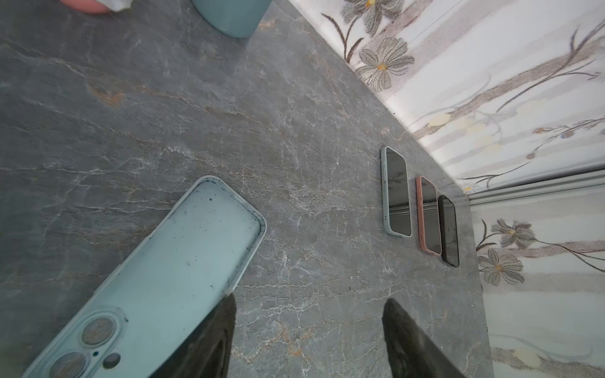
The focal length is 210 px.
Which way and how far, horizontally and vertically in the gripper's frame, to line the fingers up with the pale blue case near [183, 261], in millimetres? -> The in-plane displacement from the gripper axis to the pale blue case near [183, 261] amounts to 96 mm to the left and 34 mm down.
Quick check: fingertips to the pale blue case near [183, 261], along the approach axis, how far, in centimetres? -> The pale blue case near [183, 261] lies ahead of the gripper tips, along the gripper axis, by 6.1 cm.
